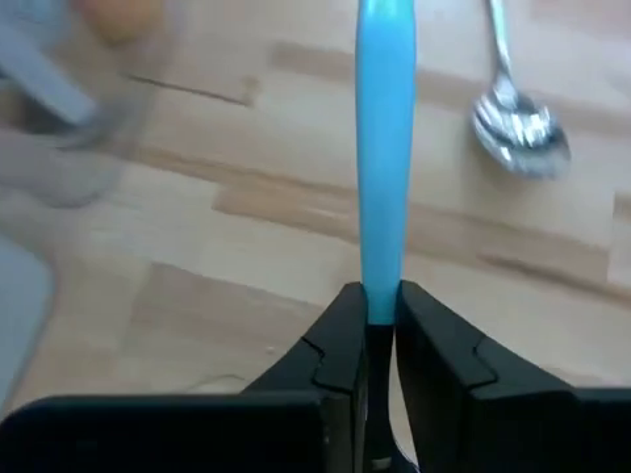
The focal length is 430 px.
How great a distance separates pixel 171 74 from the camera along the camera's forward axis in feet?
0.761

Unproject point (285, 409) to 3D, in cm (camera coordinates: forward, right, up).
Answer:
(3.6, -0.2, -1.4)

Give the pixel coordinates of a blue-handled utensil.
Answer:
(384,145)

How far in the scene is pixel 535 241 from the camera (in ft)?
0.634

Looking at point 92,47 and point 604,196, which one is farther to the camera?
point 92,47

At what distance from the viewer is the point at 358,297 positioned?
3.82 inches

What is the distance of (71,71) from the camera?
0.776 feet

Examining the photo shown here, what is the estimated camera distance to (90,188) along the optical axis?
218 mm

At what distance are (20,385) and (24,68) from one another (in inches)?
6.41

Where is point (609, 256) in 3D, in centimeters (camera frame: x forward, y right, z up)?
(18.8, 13.6, -0.9)

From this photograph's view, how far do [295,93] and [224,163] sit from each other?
5.1cm

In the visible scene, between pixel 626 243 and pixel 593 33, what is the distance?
0.116 m

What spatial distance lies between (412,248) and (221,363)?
0.099 m

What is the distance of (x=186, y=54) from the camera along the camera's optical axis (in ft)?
0.769

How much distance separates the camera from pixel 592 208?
0.638ft

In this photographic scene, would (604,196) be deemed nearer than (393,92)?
No

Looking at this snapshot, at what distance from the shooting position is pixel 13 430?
3.9 cm

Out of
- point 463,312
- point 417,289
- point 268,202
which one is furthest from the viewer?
point 268,202
